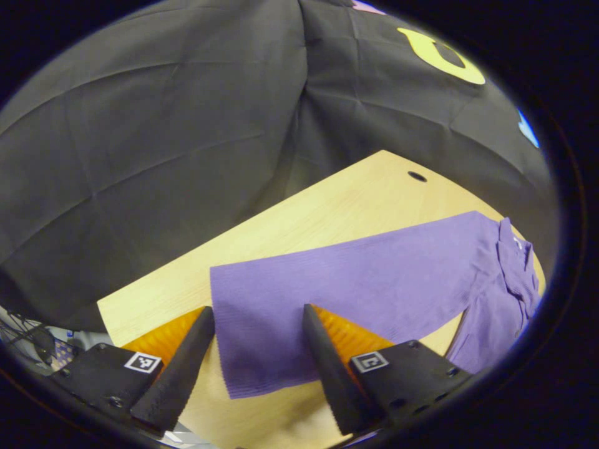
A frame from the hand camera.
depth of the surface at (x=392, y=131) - 0.653 meters
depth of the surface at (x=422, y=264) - 0.217 meters
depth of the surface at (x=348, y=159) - 0.881 meters
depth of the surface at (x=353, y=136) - 0.795 meters
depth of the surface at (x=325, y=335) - 0.104 meters
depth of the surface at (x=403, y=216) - 0.297 meters
